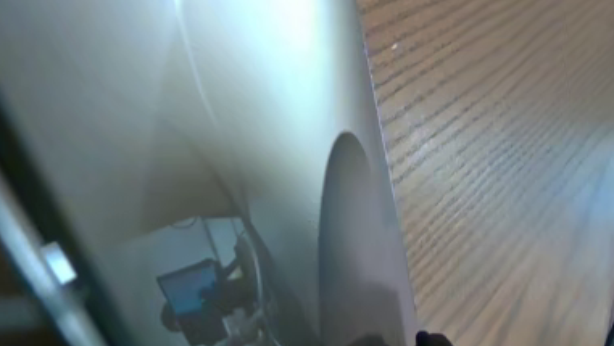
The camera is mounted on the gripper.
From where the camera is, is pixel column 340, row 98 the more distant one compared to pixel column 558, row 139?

No.

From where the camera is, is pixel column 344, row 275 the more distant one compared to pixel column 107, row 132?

Yes.

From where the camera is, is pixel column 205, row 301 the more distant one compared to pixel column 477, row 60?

No.

